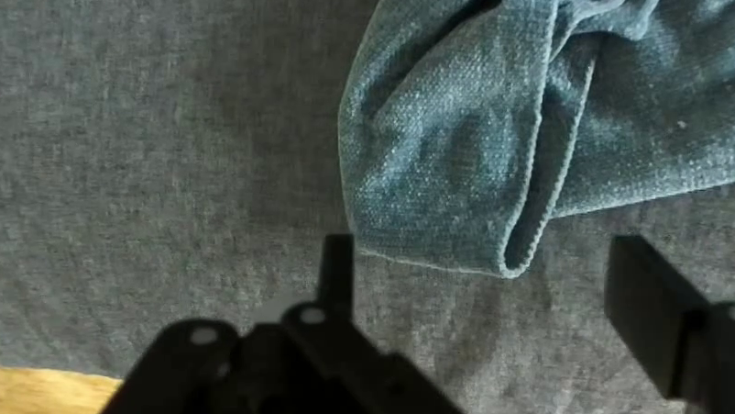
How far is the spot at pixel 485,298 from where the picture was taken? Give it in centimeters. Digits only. 39
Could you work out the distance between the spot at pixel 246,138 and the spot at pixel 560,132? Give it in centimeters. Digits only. 19
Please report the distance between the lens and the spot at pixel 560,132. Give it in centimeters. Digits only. 34
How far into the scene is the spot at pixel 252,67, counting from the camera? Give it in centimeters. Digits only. 42
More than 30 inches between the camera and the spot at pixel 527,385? No
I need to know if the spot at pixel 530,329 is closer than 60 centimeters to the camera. Yes
